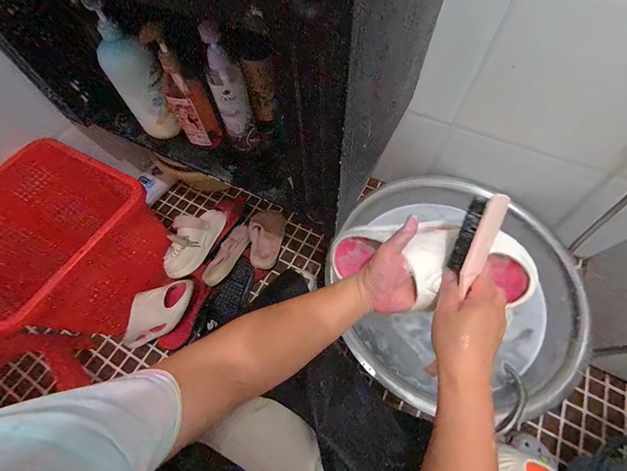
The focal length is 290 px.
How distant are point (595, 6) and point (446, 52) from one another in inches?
8.83

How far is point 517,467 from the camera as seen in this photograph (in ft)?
1.70

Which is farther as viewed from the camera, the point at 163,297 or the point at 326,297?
the point at 163,297

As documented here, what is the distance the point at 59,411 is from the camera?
18.5 cm

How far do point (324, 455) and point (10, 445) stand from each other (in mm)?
309

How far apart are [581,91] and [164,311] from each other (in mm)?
992

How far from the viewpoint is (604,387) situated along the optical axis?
27.87 inches

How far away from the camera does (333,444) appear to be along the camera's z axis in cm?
36.0

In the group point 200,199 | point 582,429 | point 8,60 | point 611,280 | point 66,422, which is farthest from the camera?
point 200,199

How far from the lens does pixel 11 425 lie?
0.541ft

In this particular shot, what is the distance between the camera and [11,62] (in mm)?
287

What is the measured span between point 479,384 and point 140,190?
2.270 feet

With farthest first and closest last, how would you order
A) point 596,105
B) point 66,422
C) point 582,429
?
1. point 582,429
2. point 596,105
3. point 66,422

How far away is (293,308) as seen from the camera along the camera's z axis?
329mm

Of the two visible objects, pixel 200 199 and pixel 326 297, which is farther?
pixel 200 199

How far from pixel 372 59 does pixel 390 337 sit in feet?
2.16

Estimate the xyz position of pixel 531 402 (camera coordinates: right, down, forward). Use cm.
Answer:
(43.5, 33.5, 57.3)

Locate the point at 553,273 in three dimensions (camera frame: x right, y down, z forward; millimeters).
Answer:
(574, 90, 688)

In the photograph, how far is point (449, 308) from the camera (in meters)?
0.32

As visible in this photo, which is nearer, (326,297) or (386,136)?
(326,297)

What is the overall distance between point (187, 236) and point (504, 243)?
723 millimetres

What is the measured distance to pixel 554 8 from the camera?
1.606ft

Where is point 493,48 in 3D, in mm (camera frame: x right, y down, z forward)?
(351, -365, 562)
